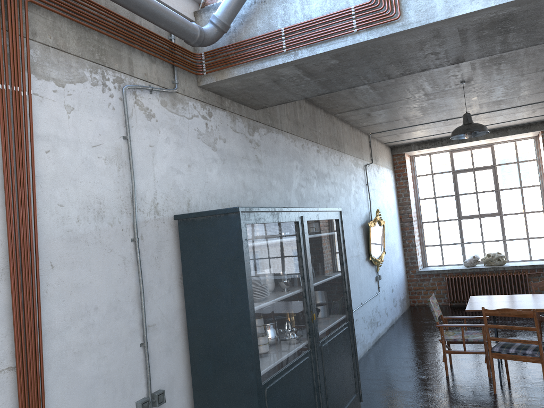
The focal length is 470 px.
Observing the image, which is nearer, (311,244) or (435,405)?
(311,244)

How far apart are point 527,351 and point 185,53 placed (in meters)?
4.72

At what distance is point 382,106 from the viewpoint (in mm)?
7441

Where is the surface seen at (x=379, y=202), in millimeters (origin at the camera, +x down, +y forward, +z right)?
(-28, 9795, 2237)

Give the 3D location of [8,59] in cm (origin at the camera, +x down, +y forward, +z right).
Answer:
(-77, 250, -140)

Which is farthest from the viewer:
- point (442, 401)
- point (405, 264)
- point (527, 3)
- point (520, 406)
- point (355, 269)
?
point (405, 264)

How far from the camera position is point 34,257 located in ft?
8.21

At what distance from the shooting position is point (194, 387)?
346 centimetres

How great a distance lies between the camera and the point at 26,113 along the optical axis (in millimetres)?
2513

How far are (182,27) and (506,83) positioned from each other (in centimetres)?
526

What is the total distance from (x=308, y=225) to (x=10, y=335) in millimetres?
2799

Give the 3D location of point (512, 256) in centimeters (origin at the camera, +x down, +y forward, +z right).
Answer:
(125, 1115, 570)

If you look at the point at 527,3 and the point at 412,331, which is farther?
the point at 412,331

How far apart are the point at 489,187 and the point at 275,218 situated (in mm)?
9186

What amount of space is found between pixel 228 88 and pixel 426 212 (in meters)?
8.97

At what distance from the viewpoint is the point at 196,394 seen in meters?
3.45

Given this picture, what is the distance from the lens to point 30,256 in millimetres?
2431

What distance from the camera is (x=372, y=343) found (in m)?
8.07

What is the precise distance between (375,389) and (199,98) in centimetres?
420

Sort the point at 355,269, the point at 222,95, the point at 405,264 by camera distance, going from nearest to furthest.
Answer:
the point at 222,95, the point at 355,269, the point at 405,264

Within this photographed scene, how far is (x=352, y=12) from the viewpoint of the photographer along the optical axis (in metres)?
3.48

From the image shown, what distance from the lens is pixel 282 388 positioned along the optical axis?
361 centimetres

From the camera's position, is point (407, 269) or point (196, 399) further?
point (407, 269)
